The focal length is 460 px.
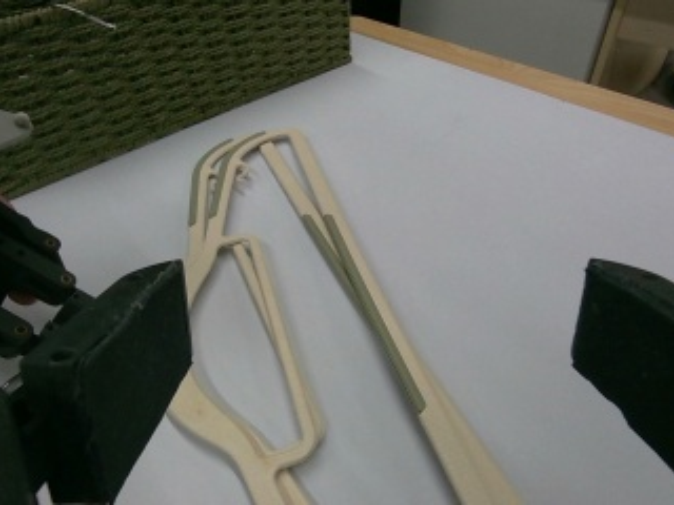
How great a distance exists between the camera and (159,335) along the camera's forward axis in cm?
8.2

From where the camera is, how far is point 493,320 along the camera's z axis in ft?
0.822

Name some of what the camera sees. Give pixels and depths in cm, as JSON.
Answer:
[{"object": "basket wall", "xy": [156, 64], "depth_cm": 38.4}]

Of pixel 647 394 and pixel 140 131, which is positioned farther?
pixel 140 131

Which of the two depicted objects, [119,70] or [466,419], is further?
[119,70]

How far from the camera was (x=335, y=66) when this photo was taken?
0.506 meters

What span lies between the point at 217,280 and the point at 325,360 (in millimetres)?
91

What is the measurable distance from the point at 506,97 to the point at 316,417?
0.359 m

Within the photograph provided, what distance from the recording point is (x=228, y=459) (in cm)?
20.4

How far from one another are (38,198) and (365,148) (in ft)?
0.870

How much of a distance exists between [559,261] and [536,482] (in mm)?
138

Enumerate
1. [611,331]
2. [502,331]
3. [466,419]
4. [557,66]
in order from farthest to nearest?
[557,66] → [502,331] → [466,419] → [611,331]

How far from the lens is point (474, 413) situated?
0.213 meters

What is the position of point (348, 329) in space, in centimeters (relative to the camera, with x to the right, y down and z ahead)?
(0.6, 4.2, 25.2)

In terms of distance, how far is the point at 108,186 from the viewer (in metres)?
0.369

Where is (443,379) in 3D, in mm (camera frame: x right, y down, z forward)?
(53, 63, 227)

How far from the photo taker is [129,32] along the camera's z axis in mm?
358

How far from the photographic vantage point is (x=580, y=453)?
196mm
